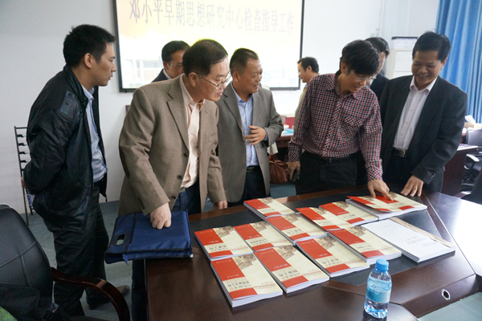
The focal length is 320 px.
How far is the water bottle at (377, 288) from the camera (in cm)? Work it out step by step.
Edge pixels: (383, 259), (374, 317)
Actual span ~ 16.5 cm
Span in pixels = sqrt((383 - 374)**2 + (317 - 259)**2) = 59 px
Depth = focal length * actual span / span in pixels = 320 * 16.5 / 59 = 89.5 cm
